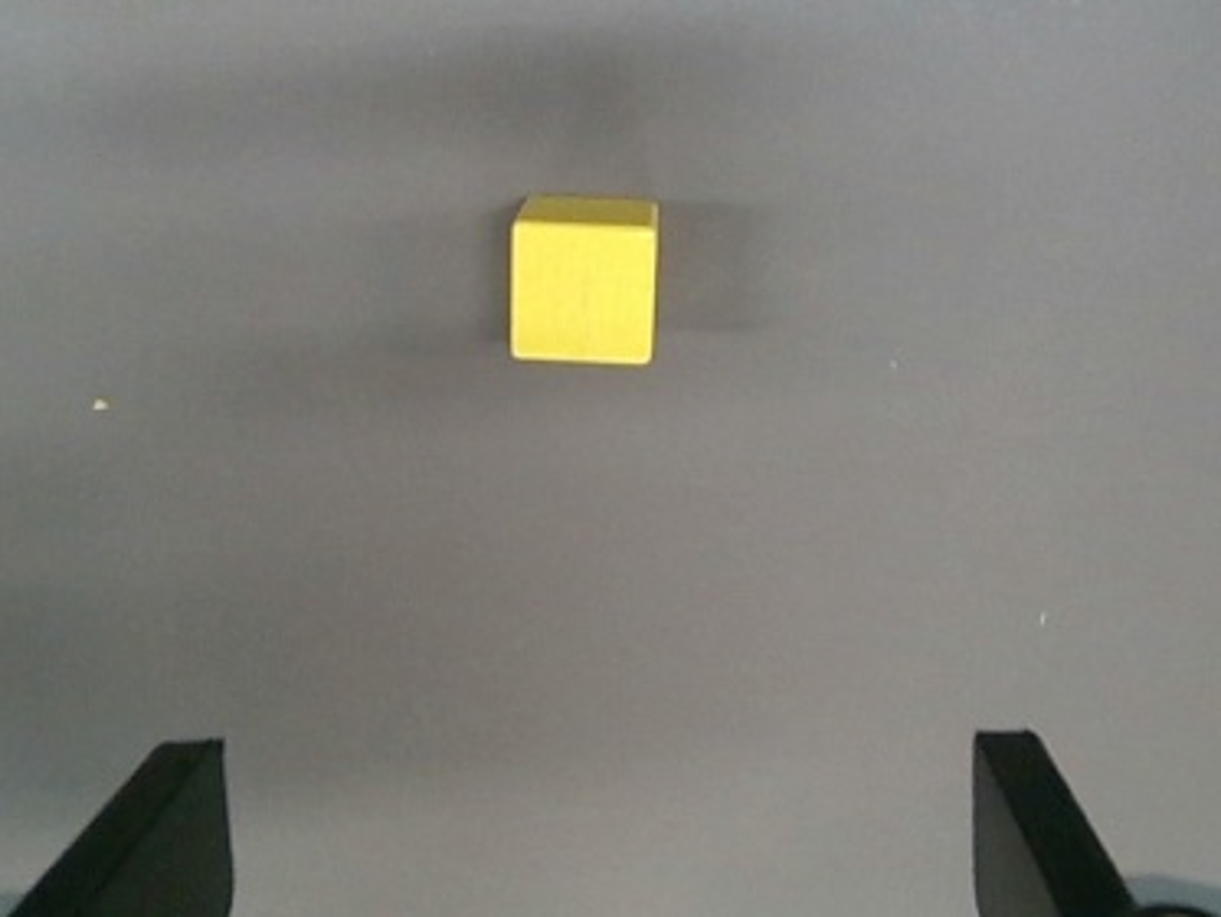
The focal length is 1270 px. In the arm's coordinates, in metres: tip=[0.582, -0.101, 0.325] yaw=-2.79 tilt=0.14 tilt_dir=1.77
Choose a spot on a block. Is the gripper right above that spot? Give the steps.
Block: pixel (584, 280)
Where the gripper would land: (665, 240)
Offset right in the image ≈ -0.027 m
Offset up in the image ≈ -0.004 m
Image right, in the arm's axes = (cos(yaw), sin(yaw)) = (cos(-2.79), sin(-2.79)) = (-0.939, -0.344)
Image up, in the arm's axes = (-sin(yaw), cos(yaw)) = (0.344, -0.939)
Move = offset right · image right + offset up · image up = -0.027 · (-0.939, -0.344) + (-0.004) · (0.344, -0.939) = (0.024, 0.013) m
Goal = tip + move = (0.582, -0.101) + (0.024, 0.013) = (0.606, -0.088) m
Distance to move = √(0.024² + 0.013²) = 0.027 m
Lined up (within 0.02 m)? 0.027 ≥ 0.02, so no
